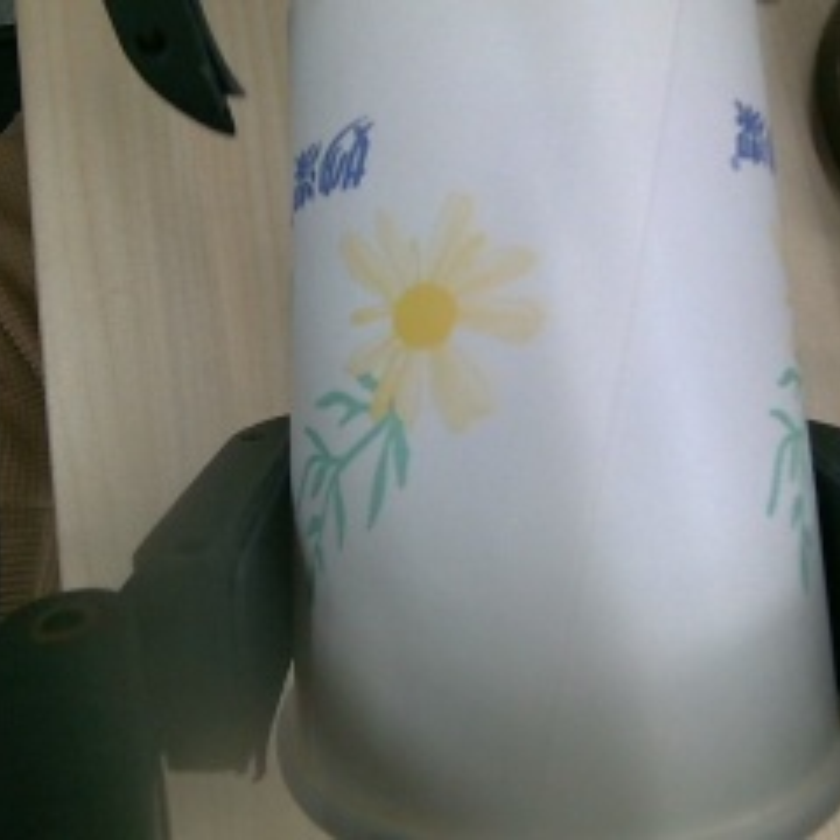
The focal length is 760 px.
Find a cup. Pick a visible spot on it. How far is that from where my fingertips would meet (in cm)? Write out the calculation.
Where the fingertips would meet: pixel (534, 463), depth ≈ 11.2 cm
Cup: pixel (540, 439), depth ≈ 5.5 cm
Ahead = object depth - fingertip depth = 5.5 - 11.2 = -5.7 cm
Right of the fingertips ≈ -0.4 cm
Down from the fingertips ≈ -0.5 cm
Total distance = √(ahead² + right² + down²) = √((-5.7)² + (-0.4)² + (-0.5)²) = 5.7 cm
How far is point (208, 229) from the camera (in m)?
0.182
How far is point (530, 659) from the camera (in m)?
0.056
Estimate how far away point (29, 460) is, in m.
0.245
